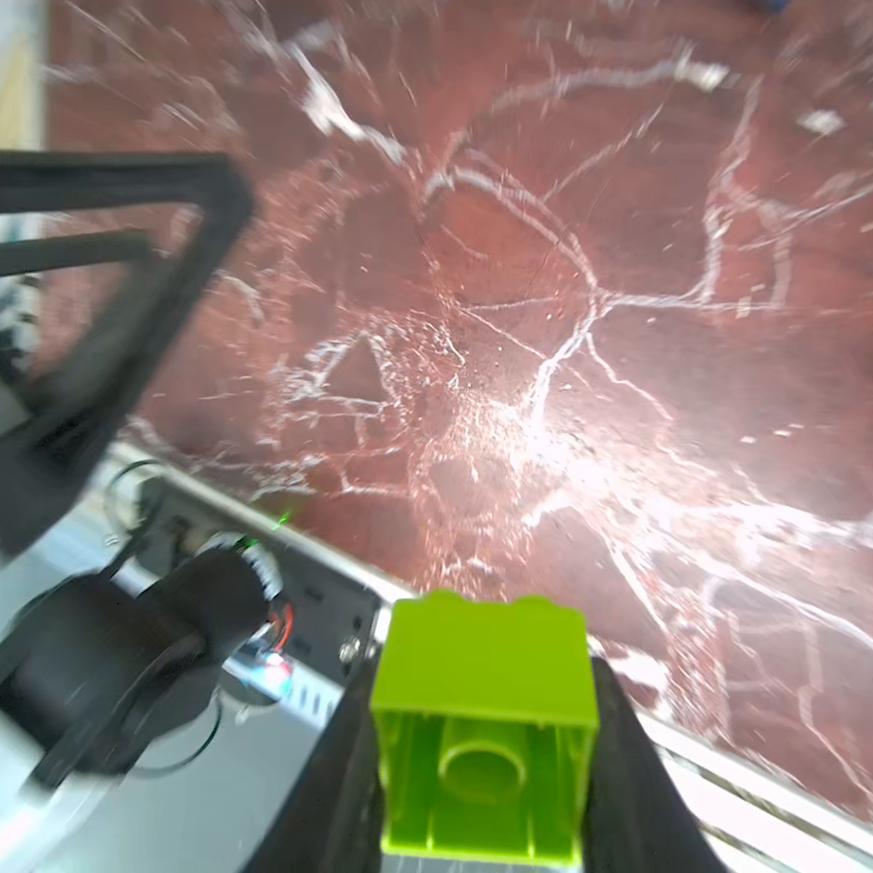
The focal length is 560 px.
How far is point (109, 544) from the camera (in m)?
0.443
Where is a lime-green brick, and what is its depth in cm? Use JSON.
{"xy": [484, 700], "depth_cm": 7.9}
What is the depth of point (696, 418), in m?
0.284
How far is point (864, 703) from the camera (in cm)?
28.0
